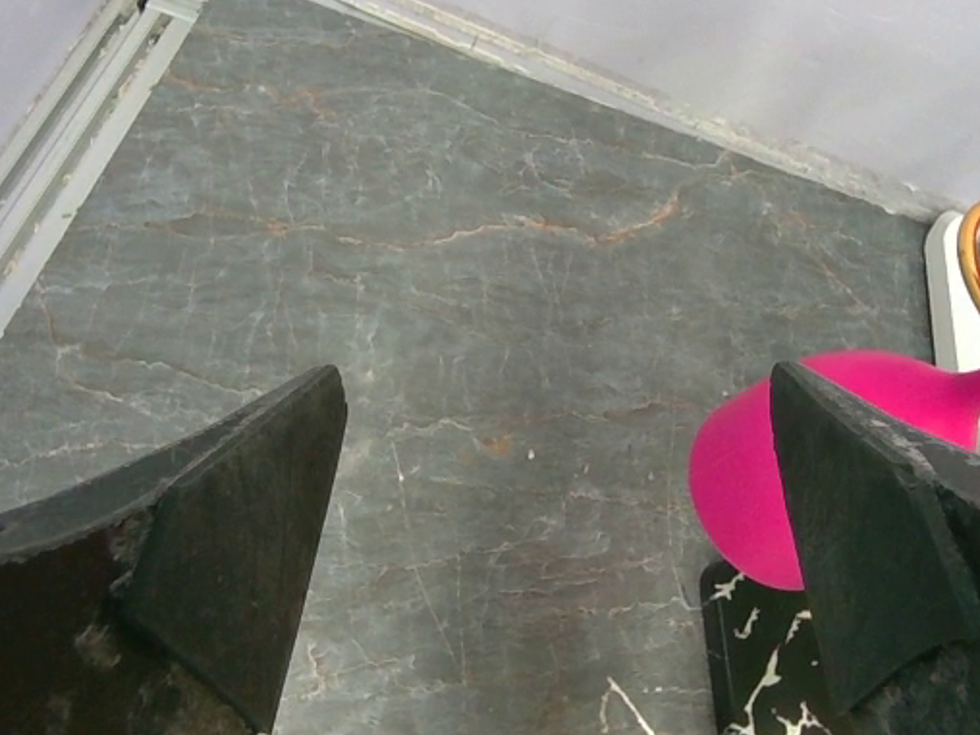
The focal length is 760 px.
Q: Looking down the gripper's axis, how far ahead of the tips is the free curled gold hook in centimeters? Return JSON.
A: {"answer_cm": 5.4}
Q: Figure out whether the free curled gold hook lies left or right of the hand. Return JSON.
A: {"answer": "right"}
